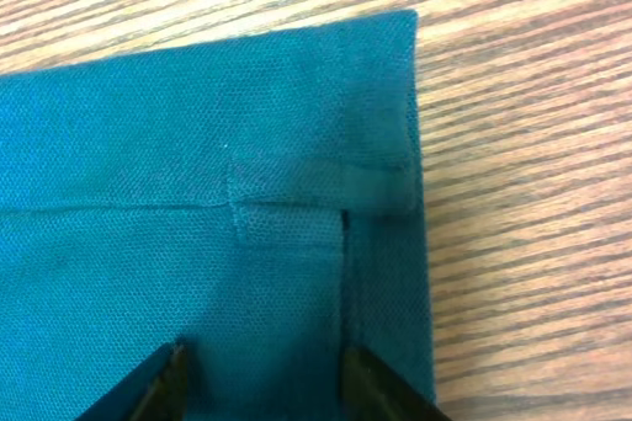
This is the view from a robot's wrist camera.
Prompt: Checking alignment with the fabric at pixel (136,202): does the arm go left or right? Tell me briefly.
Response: left

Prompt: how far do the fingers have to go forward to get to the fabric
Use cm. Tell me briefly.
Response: Something like 2.3 centimeters.

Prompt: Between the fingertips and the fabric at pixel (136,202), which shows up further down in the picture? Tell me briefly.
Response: The fingertips are further down in the picture.

